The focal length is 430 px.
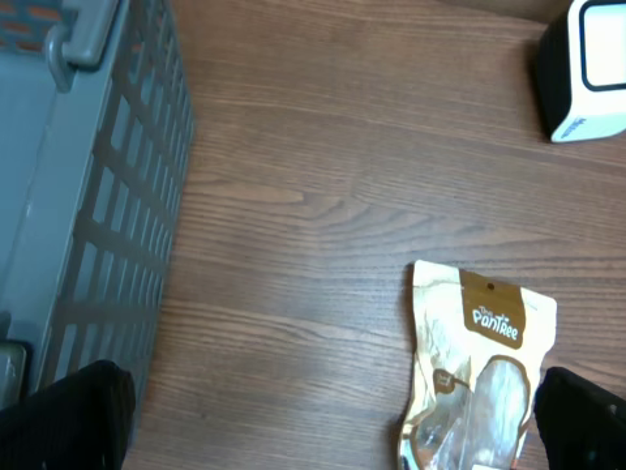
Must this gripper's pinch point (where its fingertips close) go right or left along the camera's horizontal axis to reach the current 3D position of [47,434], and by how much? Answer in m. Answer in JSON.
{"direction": "left", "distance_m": 0.048}

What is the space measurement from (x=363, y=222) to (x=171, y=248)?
0.181 metres

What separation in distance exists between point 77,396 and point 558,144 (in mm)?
496

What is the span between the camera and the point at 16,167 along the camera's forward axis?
396 millimetres

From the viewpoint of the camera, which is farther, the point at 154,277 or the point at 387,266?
the point at 387,266

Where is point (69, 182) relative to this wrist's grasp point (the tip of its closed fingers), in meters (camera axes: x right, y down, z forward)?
(-0.092, -0.053, 0.063)

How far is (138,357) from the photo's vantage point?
1.031ft

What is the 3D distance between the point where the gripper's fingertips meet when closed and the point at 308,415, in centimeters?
31.2

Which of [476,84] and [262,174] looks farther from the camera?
[476,84]

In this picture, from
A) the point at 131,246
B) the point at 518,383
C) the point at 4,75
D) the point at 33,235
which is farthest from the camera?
the point at 4,75

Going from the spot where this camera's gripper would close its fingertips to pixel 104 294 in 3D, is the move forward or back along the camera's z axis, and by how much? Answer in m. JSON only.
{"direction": "forward", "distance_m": 0.123}

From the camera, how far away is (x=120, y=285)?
244 millimetres

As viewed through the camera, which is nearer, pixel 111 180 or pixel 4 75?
pixel 111 180

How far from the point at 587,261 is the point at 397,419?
25.3 cm

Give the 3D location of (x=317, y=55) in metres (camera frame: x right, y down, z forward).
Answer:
(0.005, -0.191, 0.452)

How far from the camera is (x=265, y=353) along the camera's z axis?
0.388 metres

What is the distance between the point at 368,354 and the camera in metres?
0.392

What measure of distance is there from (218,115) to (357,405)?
0.311 meters

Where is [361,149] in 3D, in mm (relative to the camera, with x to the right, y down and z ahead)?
(50, -87, 433)

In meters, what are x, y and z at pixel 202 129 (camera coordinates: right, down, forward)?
(-0.110, -0.105, 0.428)

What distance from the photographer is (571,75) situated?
387 mm

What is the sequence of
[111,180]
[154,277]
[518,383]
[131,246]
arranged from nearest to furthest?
[111,180], [131,246], [154,277], [518,383]

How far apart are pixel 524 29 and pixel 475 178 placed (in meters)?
0.195

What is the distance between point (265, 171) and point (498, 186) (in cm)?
24.1

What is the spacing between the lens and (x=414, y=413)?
0.369m

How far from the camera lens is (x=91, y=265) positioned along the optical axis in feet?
0.647

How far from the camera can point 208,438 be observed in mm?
371
